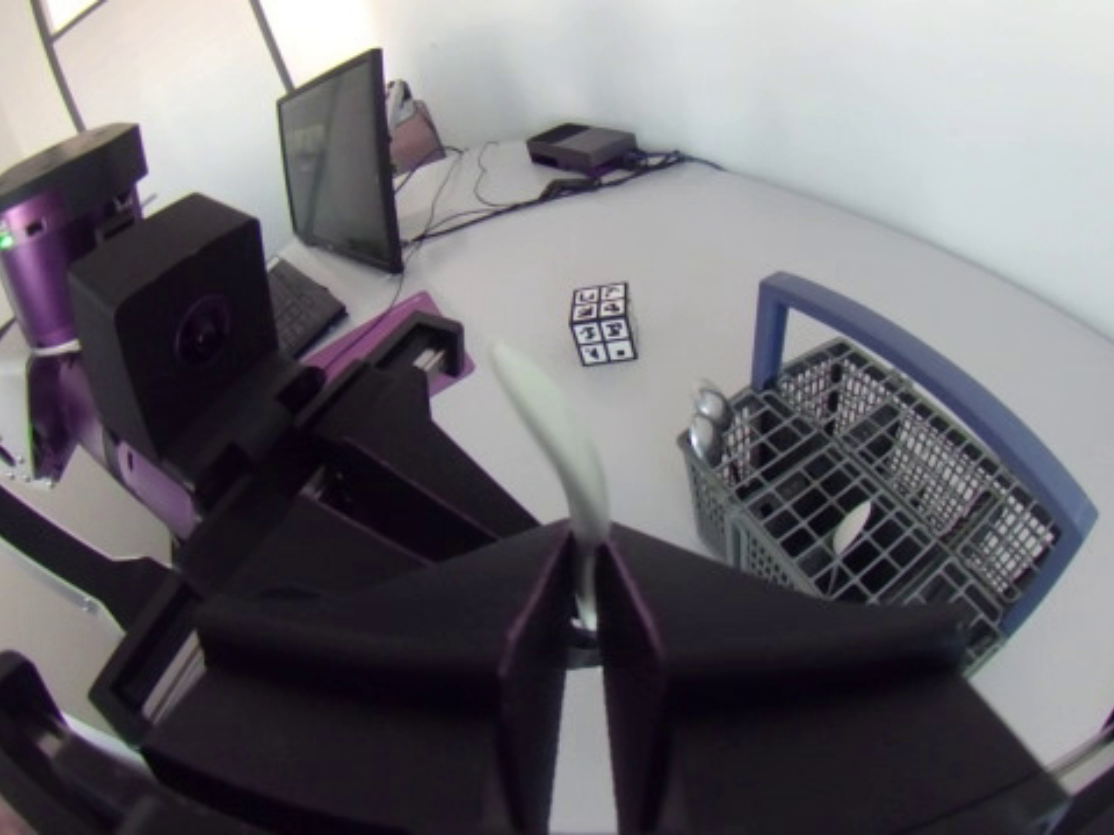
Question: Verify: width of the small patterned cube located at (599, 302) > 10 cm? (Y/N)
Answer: N

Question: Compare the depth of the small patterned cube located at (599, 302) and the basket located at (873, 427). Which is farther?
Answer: the small patterned cube

